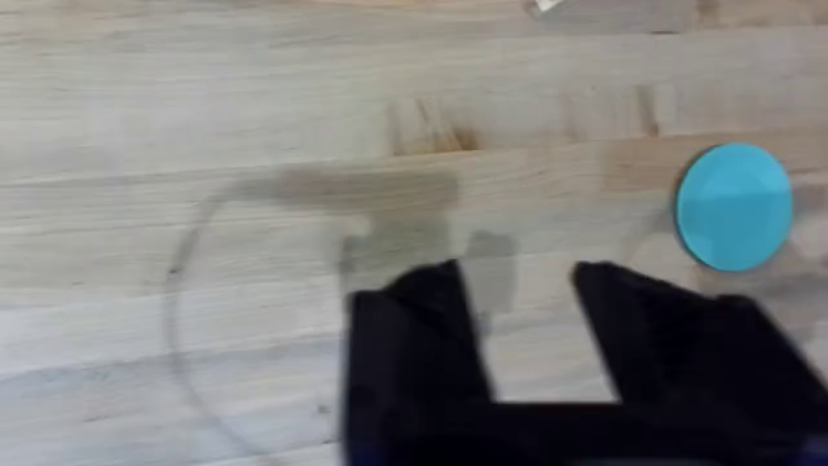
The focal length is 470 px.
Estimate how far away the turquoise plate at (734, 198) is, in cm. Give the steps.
True size: about 11.4 cm
Opposite edges: (734, 144), (734, 271)
Size in the image = 271 - 144 = 127 px
Distance from the camera = focal length * true size / size in the image = 470 * 11.4 / 127 = 42.2 cm
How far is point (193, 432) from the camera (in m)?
0.372
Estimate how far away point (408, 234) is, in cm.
39.0
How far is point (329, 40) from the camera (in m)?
0.376
